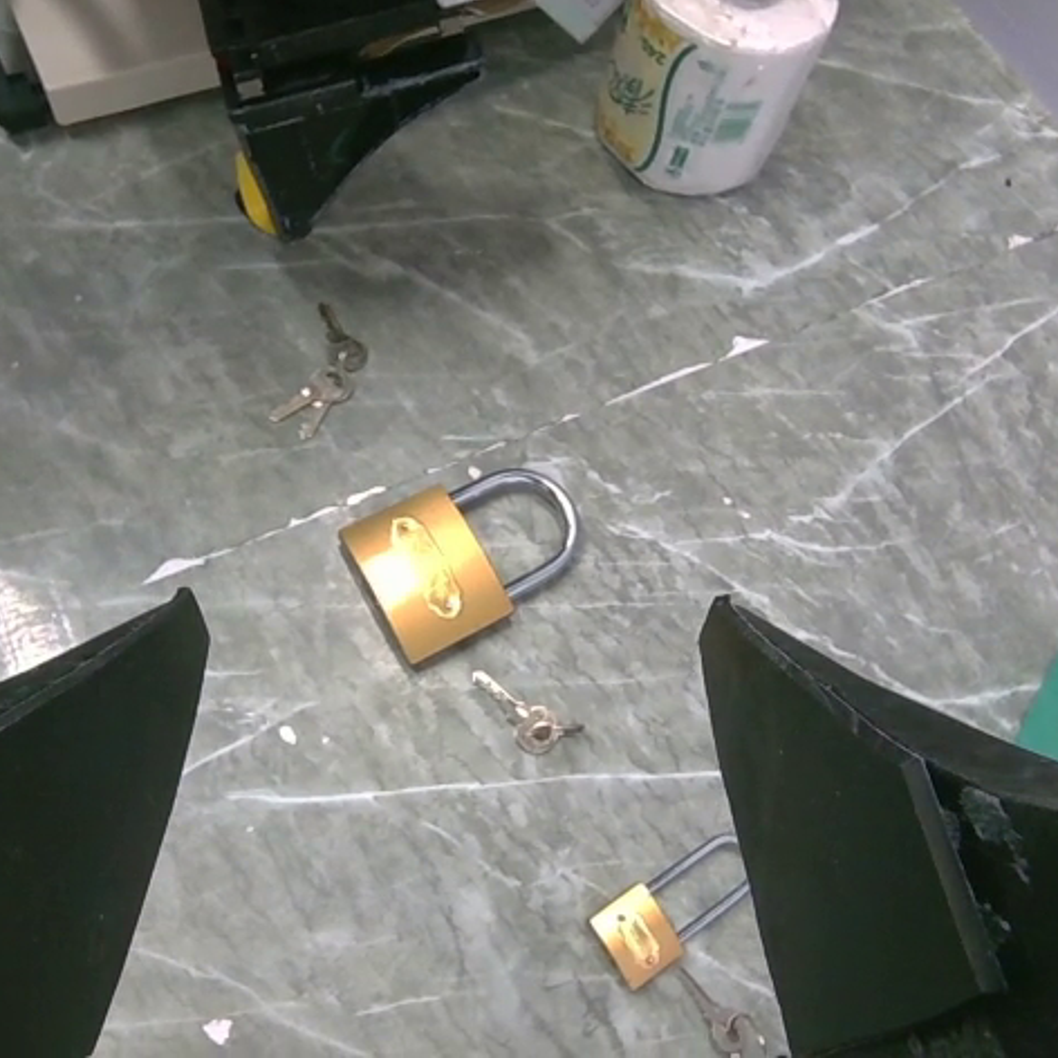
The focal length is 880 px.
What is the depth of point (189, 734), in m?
0.146
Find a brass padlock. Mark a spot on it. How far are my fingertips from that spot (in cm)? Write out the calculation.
Where the fingertips would meet: at (449, 624), depth ≈ 14.9 cm
Brass padlock: at (422, 565), depth ≈ 37.4 cm
Ahead = object depth − fingertip depth = 37.4 − 14.9 = 22.5 cm
Right of the fingertips ≈ -1.9 cm
Down from the fingertips ≈ 0.3 cm
Total distance = √(ahead² + right² + down²) = √(22.5² + (-1.9)² + 0.3²) = 22.6 cm
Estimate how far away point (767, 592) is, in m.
0.405
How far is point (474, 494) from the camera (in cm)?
39.9
